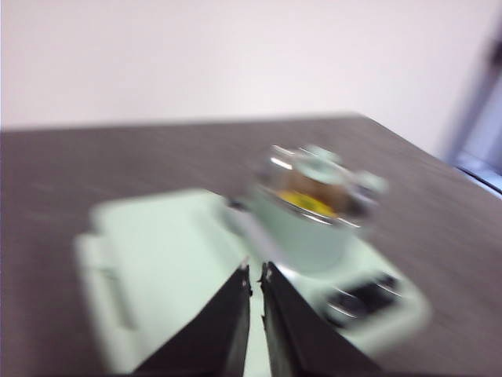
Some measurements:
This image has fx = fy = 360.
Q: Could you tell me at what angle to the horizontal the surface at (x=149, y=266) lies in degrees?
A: 1°
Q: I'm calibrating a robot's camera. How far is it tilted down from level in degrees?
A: 34°
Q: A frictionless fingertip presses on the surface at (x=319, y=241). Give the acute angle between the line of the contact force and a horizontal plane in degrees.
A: 1°
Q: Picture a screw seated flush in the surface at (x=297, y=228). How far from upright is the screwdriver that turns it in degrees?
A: 88°
